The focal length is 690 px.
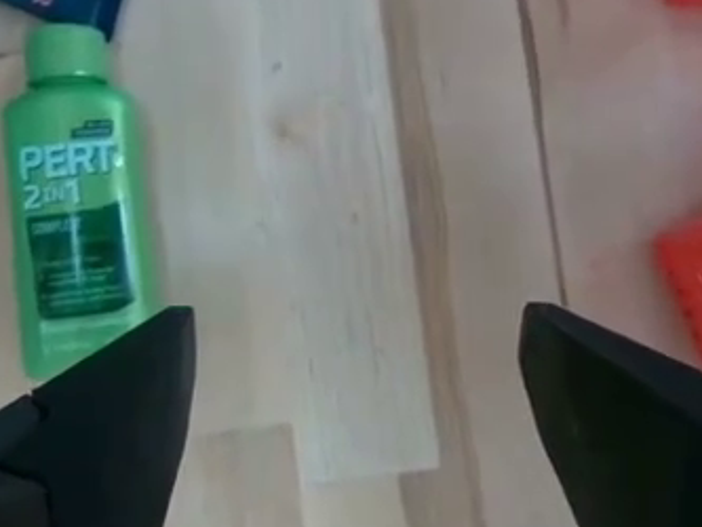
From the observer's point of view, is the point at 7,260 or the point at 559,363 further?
the point at 7,260

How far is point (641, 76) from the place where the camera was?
219 millimetres

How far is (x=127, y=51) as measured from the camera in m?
0.202

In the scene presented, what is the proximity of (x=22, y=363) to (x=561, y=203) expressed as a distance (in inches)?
6.56

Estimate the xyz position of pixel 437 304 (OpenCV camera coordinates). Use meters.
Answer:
(0.026, 0.012, 0.214)

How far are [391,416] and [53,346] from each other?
0.329 ft

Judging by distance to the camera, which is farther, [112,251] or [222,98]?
[222,98]

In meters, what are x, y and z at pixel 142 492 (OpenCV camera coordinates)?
(-0.025, 0.027, 0.081)

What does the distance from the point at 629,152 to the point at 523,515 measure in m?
0.117

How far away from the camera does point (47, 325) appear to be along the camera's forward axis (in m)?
0.180

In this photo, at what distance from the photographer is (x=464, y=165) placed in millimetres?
214

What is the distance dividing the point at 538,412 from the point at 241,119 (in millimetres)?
136

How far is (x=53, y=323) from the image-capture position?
180 millimetres

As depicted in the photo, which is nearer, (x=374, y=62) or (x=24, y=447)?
(x=24, y=447)

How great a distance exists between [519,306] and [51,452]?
174 mm

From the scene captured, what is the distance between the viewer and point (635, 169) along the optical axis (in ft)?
0.720

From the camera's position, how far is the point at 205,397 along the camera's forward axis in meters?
0.207

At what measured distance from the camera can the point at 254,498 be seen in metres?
0.209

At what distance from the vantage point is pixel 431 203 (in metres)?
0.213

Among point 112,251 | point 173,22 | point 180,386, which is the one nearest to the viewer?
point 180,386

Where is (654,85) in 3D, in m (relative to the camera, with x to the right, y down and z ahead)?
(0.096, -0.057, 0.220)

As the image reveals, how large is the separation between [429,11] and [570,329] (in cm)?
14.6

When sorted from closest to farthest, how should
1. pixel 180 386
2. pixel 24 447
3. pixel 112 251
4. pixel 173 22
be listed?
pixel 24 447, pixel 180 386, pixel 112 251, pixel 173 22
